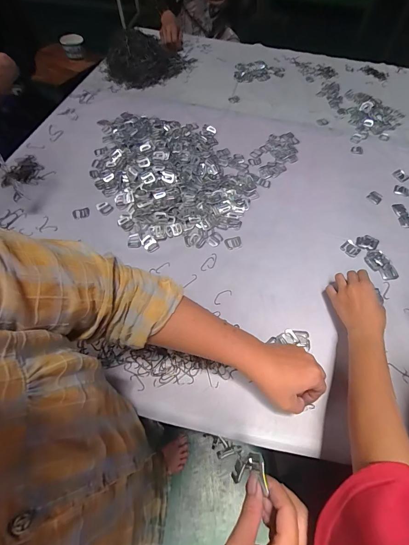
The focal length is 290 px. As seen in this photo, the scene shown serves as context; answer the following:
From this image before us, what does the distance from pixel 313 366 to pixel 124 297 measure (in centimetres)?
25.2

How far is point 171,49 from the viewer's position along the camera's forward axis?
37.54 inches

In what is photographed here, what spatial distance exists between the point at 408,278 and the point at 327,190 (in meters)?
0.26

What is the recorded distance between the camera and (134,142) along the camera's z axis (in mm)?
675

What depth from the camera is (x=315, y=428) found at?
43.1 centimetres

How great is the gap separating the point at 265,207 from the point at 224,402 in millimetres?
390

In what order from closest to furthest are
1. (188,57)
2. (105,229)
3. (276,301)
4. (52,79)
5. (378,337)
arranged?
(378,337) → (276,301) → (105,229) → (188,57) → (52,79)

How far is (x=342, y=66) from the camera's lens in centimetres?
90.5

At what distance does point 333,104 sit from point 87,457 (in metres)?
0.99

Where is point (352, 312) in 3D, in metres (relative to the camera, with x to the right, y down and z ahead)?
(0.237, 0.061, 0.443)

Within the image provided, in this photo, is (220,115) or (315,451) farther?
(220,115)

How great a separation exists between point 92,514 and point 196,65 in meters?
1.08

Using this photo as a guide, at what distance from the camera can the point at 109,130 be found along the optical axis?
72.2 cm

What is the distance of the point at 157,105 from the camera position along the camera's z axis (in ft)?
2.50

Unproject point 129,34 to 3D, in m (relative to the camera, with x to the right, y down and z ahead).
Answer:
(-0.213, -0.691, 0.789)

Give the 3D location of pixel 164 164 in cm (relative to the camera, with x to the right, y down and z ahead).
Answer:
(-8.6, -24.4, 62.6)

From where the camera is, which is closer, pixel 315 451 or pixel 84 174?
pixel 315 451

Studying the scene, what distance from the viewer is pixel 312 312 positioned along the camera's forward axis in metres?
0.51

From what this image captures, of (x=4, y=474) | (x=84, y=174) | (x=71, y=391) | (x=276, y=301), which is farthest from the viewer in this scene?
(x=84, y=174)

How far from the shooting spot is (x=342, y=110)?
2.576 ft

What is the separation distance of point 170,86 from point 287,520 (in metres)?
1.00

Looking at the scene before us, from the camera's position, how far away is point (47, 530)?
228mm
